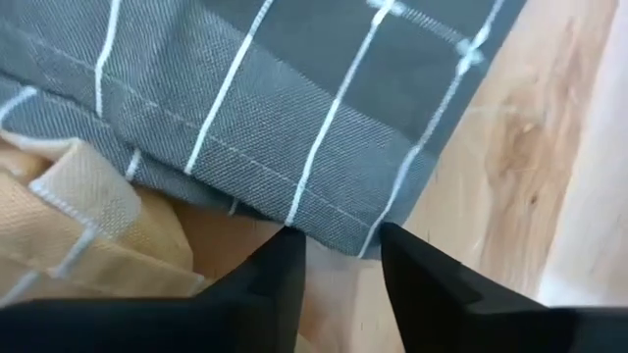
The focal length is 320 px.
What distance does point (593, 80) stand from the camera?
11.9 centimetres

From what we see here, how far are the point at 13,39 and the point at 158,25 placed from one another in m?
0.031

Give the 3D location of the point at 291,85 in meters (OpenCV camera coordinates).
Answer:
(-0.006, -0.024, 0.081)

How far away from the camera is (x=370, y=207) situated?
0.095m

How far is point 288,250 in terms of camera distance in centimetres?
7.9

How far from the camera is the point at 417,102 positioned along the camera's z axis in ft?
0.296

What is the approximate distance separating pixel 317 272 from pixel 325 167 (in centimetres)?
5.0

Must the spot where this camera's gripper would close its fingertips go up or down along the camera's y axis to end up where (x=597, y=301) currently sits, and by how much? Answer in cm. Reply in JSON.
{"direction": "down", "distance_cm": 4.3}

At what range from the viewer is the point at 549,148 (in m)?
0.124

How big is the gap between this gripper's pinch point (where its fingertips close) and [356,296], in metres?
0.034

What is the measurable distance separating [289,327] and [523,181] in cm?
10.9

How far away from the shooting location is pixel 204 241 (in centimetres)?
10.7

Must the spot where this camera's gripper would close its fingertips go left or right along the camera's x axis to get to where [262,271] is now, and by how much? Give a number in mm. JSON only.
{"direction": "left", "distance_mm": 22}

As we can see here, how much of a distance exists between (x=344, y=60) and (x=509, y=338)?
69 millimetres

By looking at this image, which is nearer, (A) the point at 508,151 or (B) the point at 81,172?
(B) the point at 81,172

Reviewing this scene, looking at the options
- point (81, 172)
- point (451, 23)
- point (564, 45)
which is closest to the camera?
point (81, 172)

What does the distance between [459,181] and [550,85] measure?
0.048m

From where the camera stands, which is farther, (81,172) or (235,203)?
(235,203)

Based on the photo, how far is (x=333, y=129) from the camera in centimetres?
8.6

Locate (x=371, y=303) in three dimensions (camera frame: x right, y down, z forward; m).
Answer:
(0.023, 0.051, 0.129)

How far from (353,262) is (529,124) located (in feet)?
0.279

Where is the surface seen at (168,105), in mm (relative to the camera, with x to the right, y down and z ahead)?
(-36, -18, 76)

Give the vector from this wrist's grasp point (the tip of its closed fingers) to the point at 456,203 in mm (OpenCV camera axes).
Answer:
(44, -9, 14)

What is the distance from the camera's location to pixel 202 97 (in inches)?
3.06

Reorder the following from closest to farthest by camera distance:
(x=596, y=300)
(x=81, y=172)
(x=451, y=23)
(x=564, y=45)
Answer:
(x=81, y=172) → (x=451, y=23) → (x=564, y=45) → (x=596, y=300)

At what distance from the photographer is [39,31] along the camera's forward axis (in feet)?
0.229

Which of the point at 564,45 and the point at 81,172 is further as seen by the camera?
the point at 564,45
